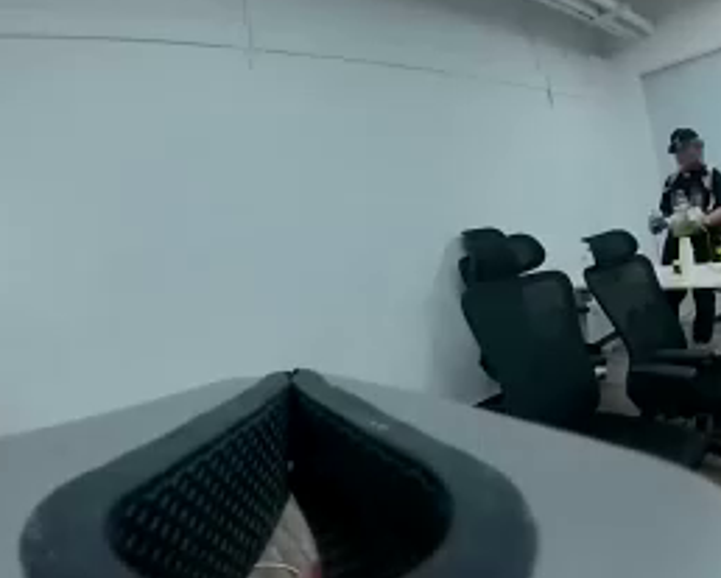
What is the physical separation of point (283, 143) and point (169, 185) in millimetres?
562

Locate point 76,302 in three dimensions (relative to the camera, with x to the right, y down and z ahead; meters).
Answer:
(-1.071, 0.105, 1.434)

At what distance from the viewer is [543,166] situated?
9.379 ft

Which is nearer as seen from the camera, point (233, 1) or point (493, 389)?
point (233, 1)

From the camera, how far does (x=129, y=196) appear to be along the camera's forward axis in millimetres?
1492

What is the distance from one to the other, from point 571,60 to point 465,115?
158.8cm

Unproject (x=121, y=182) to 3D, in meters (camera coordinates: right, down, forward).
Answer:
(-0.943, -0.384, 1.467)

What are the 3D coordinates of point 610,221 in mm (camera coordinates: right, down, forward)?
(2115, -467, 3375)

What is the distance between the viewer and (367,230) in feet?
6.893

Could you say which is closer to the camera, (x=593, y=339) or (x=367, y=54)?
(x=367, y=54)

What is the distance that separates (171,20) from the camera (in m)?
1.470

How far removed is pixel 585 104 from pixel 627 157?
77.3 centimetres

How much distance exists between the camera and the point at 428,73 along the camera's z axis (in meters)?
2.263

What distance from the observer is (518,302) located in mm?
1534

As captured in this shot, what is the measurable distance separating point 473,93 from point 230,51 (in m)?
1.578

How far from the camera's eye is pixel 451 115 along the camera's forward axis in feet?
7.766

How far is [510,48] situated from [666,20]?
177.4 cm

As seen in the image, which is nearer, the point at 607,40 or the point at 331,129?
the point at 331,129

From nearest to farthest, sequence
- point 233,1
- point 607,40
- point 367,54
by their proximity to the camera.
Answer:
point 233,1
point 367,54
point 607,40

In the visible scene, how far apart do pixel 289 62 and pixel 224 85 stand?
0.361m

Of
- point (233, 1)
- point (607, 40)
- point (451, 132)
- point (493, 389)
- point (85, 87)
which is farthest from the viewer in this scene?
point (607, 40)

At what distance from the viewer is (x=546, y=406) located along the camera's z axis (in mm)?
1440

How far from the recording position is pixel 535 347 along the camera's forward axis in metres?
1.495
